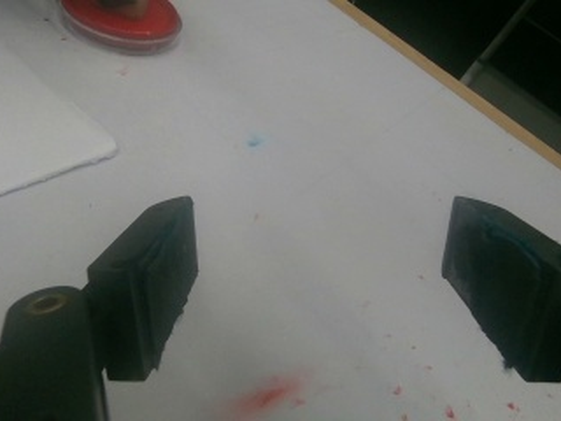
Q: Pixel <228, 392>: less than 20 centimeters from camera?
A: yes
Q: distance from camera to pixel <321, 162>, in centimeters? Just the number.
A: 25.4
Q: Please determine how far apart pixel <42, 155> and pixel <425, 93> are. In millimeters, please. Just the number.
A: 337
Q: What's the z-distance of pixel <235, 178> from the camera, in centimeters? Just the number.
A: 21.8
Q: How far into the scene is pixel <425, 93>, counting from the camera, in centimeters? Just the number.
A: 38.0
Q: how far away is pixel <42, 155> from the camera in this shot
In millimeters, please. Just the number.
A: 184
